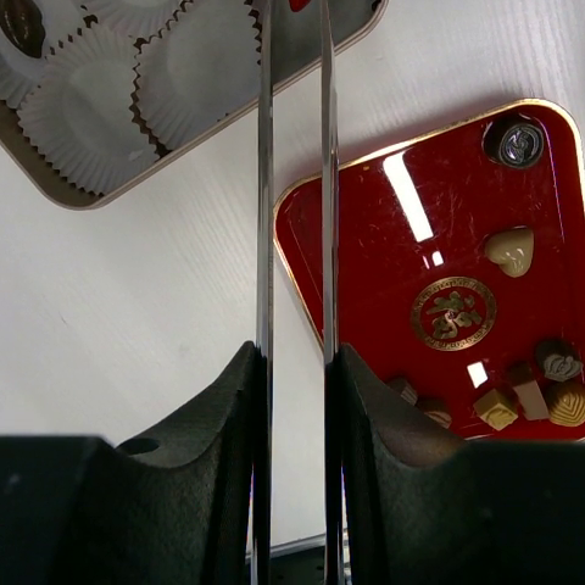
Coming at the tan heart from the side nearest the gripper: is that from the left or right in the image?
a. left
b. right

a

In a vertically flipped version of this photo, is the tan heart on the left or right?
a. right
b. left

a

